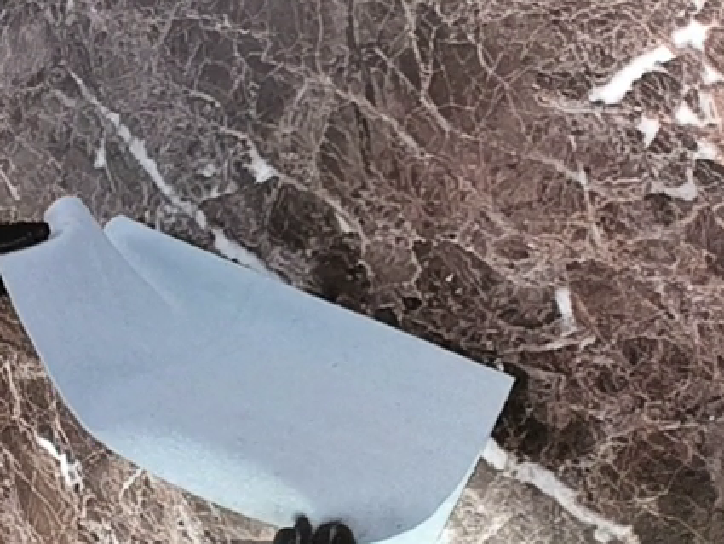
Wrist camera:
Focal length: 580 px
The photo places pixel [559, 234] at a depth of 138 millimetres.
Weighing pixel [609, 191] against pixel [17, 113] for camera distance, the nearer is pixel [609, 191].
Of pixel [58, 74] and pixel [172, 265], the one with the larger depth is pixel [58, 74].
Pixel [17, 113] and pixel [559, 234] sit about 224 millimetres from each other.
